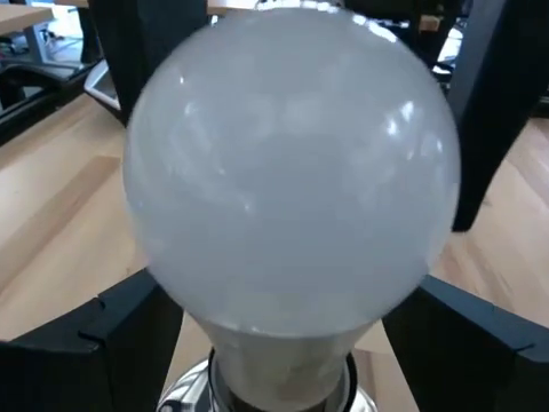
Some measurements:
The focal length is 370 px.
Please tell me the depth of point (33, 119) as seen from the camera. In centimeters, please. 38
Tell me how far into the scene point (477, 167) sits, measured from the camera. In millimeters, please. 72
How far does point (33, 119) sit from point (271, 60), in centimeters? 43
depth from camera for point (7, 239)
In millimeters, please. 243
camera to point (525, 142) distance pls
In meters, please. 0.45
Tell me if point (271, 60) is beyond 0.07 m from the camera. No
